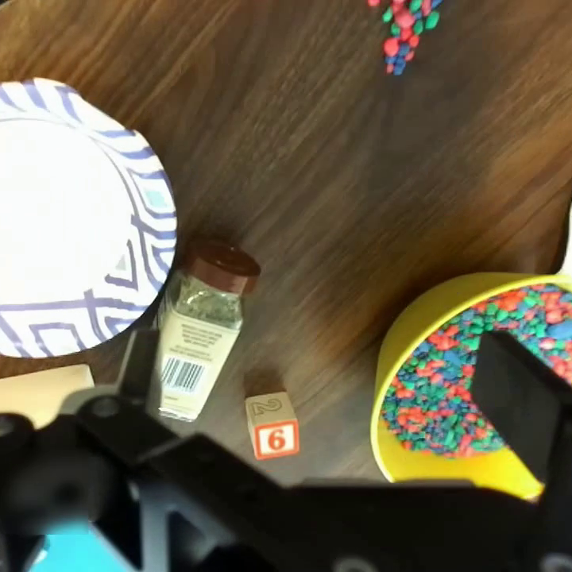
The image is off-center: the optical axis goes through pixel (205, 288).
Prompt: If the camera's axes are x right, y down, z forward, what are the coordinates of the bottle relative to the camera, in centimeters?
Response: (-0.3, 1.6, 32.6)

